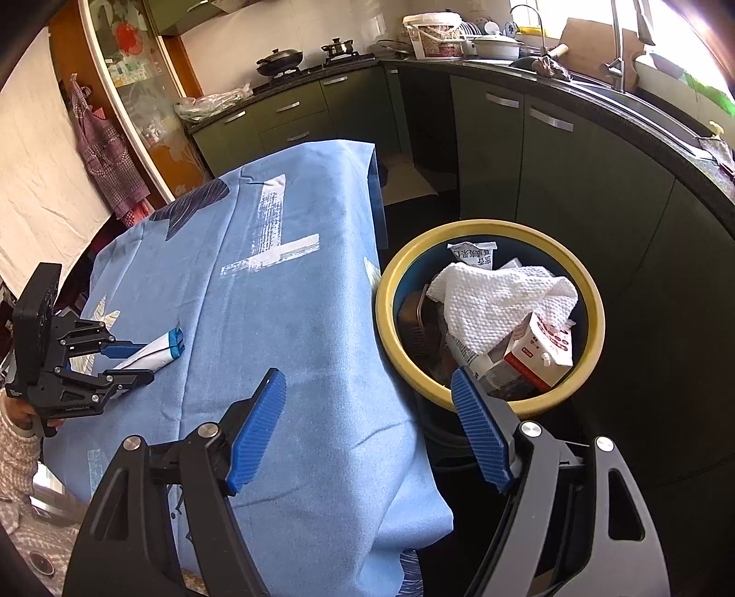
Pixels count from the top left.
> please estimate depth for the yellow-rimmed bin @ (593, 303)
Close to 22.1 cm.
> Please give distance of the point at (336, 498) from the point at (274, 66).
Straight line: 208.1 cm.
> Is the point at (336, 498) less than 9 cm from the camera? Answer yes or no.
No
